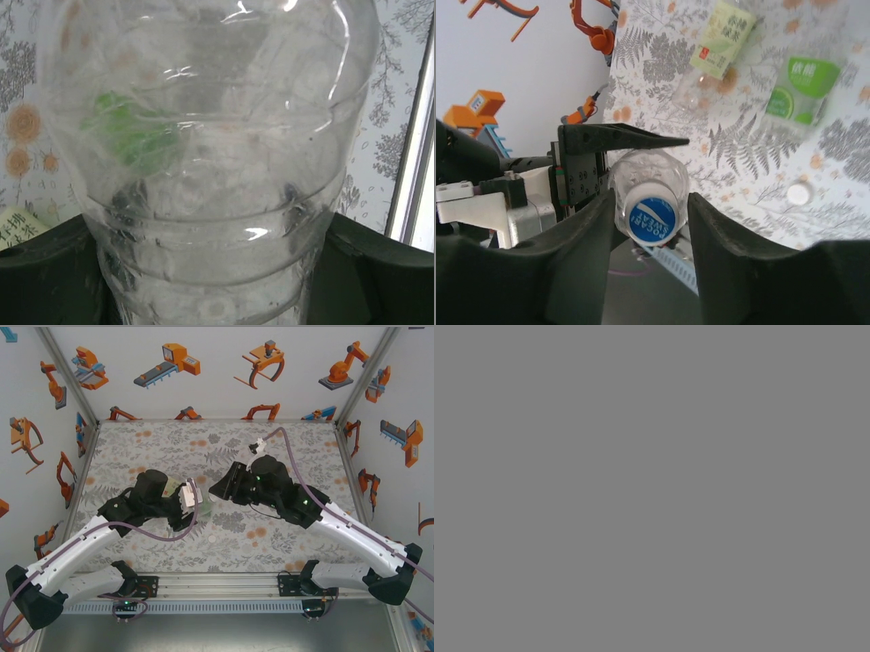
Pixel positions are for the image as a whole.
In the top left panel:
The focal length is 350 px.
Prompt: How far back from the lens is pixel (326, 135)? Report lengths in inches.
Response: 13.3

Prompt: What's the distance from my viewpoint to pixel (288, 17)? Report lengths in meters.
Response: 0.380

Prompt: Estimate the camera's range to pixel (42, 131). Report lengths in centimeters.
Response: 36.1

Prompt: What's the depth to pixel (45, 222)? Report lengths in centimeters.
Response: 35.7

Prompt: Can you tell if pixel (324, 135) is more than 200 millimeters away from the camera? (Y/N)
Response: Y

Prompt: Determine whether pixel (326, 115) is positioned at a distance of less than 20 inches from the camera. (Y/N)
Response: Y

